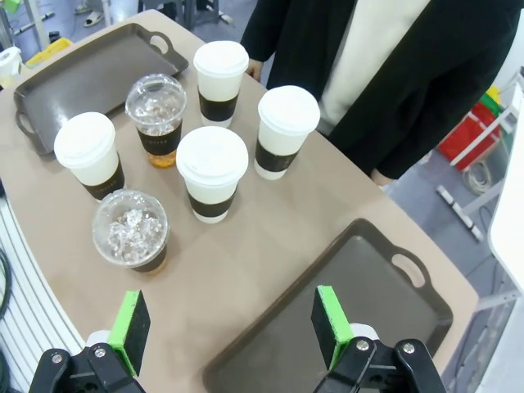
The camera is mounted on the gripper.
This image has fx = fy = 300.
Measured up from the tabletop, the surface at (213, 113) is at 0.048 m.
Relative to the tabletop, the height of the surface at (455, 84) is 0.240 m.
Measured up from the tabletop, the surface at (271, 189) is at 0.000 m.
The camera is 0.463 m above the tabletop.
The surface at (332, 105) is 0.044 m above the tabletop.
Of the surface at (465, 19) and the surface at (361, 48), the surface at (465, 19) is higher.
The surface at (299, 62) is 0.102 m above the tabletop.
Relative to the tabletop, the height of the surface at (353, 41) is 0.207 m.
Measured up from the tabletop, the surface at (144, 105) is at 0.162 m.
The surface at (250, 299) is 0.000 m above the tabletop.
